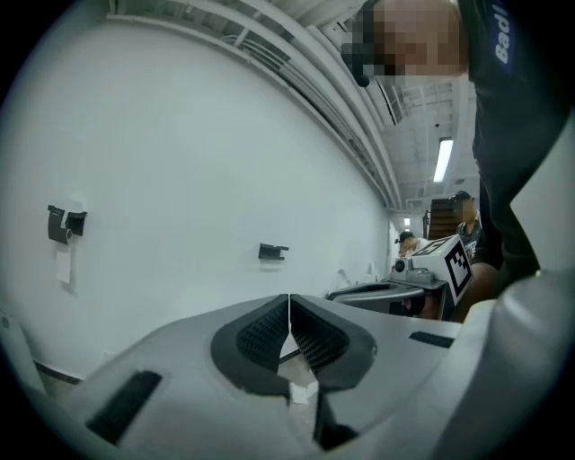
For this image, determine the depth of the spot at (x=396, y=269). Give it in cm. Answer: about 16.6 cm
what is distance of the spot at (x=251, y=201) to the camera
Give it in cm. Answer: about 83.5 cm
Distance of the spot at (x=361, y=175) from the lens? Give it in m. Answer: about 2.191 m
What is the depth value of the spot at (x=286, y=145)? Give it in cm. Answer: about 102.6 cm
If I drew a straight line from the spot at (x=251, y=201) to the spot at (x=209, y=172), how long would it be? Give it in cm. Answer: about 30.1 cm
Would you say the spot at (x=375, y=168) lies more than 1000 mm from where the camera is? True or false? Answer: true
